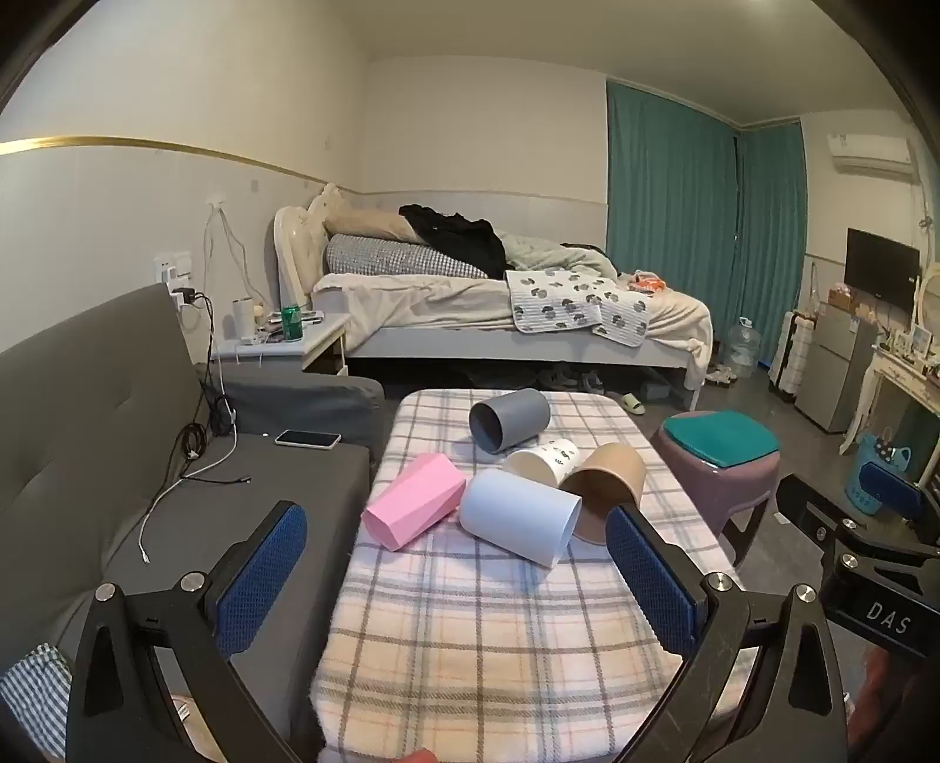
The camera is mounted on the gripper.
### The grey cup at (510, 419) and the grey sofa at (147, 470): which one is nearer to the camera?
grey cup

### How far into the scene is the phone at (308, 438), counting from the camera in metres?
0.849

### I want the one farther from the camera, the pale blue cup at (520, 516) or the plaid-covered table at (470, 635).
pale blue cup

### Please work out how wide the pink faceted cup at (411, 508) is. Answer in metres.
0.058

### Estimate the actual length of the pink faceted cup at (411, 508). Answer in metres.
0.108

